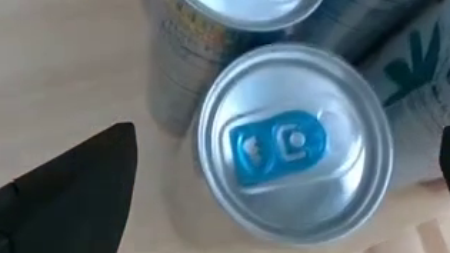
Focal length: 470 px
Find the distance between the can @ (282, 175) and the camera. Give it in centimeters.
~11.5 cm
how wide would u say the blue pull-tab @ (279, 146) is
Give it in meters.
~0.014 m
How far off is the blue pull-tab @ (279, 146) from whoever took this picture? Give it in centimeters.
~11.8 cm
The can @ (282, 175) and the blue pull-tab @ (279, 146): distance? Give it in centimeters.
~0.7 cm
